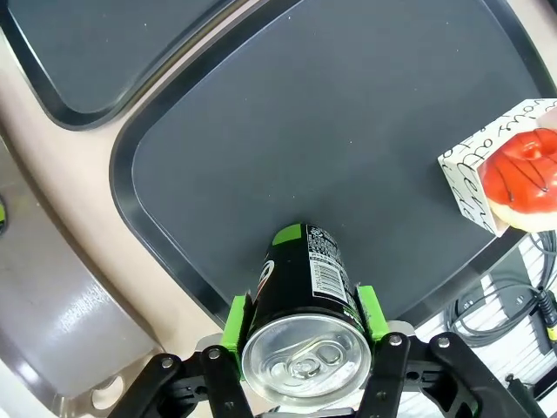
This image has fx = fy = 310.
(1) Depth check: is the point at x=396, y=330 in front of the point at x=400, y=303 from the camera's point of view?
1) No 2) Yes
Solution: 2) Yes
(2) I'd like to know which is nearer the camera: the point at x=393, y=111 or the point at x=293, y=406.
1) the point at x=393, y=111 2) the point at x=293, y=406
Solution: 2) the point at x=293, y=406
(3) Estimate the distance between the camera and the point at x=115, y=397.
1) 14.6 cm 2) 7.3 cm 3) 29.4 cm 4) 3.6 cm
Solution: 3) 29.4 cm
